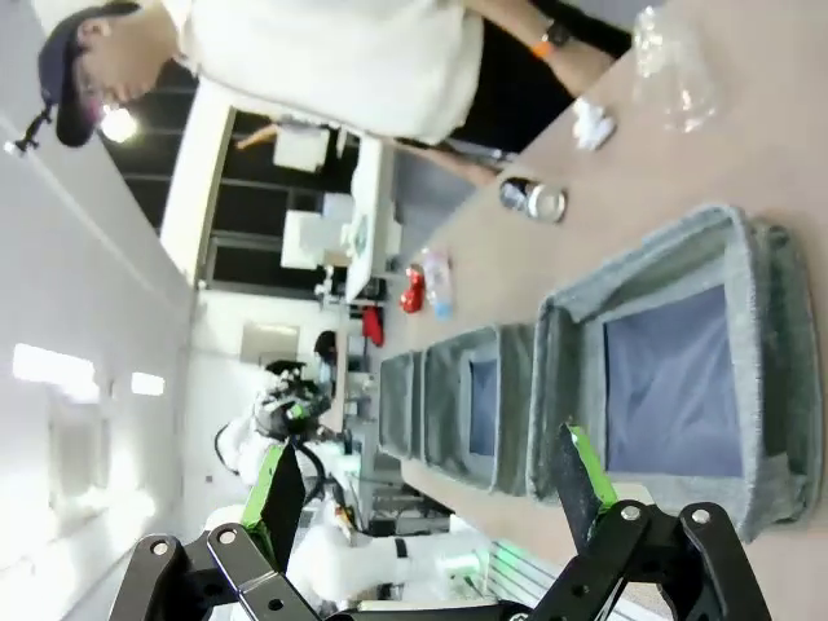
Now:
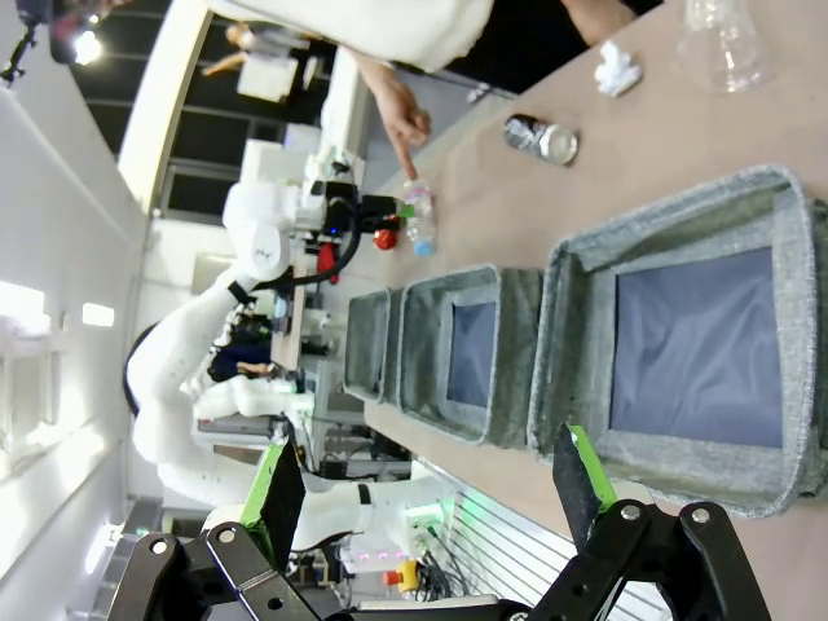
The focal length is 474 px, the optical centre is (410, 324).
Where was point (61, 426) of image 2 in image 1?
[112, 490]
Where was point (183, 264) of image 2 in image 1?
[231, 333]
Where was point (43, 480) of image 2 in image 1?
[93, 541]
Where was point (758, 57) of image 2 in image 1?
[712, 93]
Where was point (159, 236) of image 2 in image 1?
[206, 306]
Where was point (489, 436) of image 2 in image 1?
[498, 484]
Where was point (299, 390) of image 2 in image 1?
[347, 451]
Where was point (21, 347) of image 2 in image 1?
[70, 414]
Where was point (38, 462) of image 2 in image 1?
[88, 524]
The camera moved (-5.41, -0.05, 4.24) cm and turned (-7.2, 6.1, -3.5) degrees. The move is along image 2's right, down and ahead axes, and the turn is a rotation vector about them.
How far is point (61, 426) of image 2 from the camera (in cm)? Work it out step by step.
Match in image 1: (112, 490)
Lens distortion: too large to triangulate
Depth by eye ~ 282.0 cm
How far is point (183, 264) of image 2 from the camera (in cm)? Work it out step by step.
Match in image 1: (231, 333)
Lens distortion: too large to triangulate
Depth by eye ~ 564.0 cm
